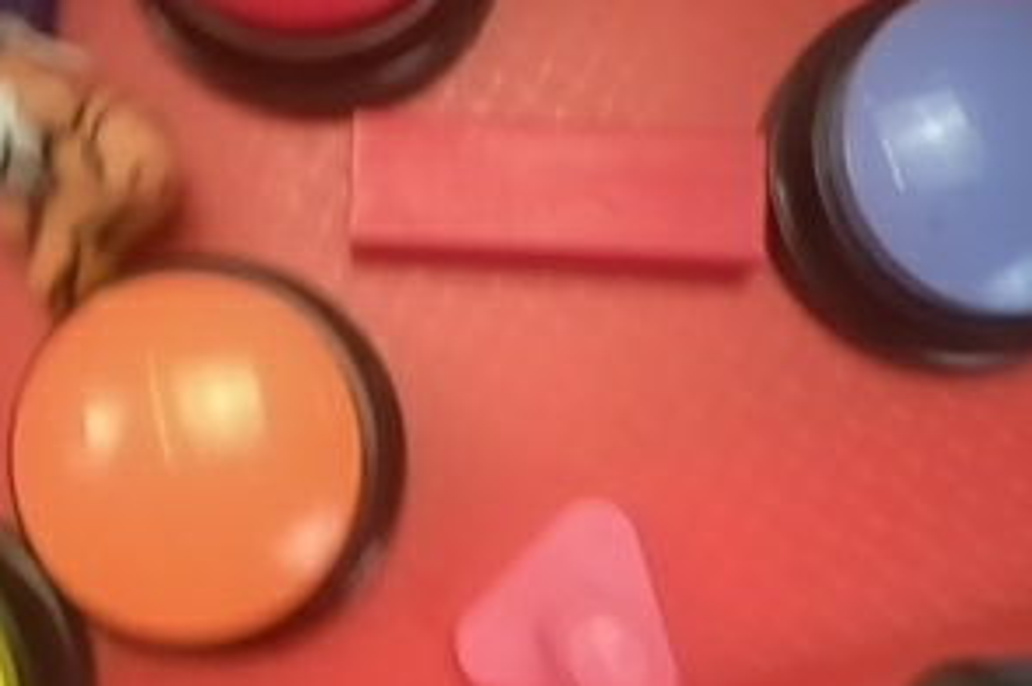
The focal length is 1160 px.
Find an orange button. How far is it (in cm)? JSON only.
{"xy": [194, 435], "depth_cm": 23.5}
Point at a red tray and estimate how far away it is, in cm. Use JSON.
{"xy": [855, 523], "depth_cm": 26.5}
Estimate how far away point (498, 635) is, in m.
0.254
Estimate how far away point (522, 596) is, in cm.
25.5
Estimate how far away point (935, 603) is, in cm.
26.5
